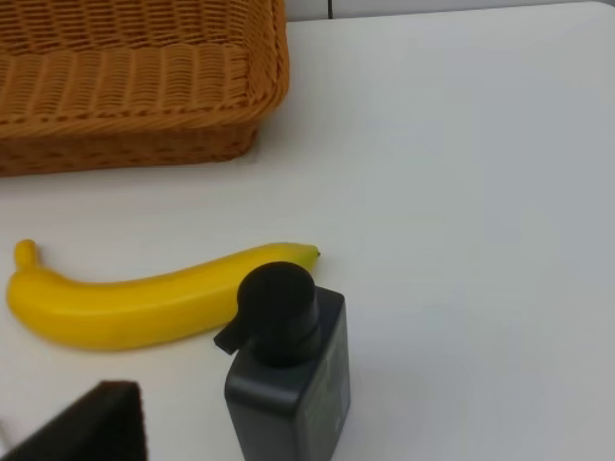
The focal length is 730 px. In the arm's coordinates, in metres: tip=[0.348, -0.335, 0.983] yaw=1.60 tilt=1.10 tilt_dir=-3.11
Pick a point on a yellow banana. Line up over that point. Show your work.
Yellow banana: pixel (156, 309)
Spot straight below the gripper: below the image
Offset right in the image ≈ -0.127 m
Offset up in the image ≈ 0.186 m
Image right, in the arm's axes = (cos(yaw), sin(yaw)) = (cos(1.60), sin(1.60)) = (-0.029, 1.000)
Image up, in the arm's axes = (-sin(yaw), cos(yaw)) = (-1.000, -0.029)
Move = offset right × image right + offset up × image up = -0.127 × (-0.029, 1.000) + 0.186 × (-1.000, -0.029) = (-0.182, -0.132) m
Target = tip + move = (0.348, -0.335) + (-0.182, -0.132) = (0.166, -0.467) m
Length of the move = √((-0.182)² + (-0.132)²) = 0.225 m
Lined up to begin with (within 0.02 m)? 0.225 ≥ 0.02, so no
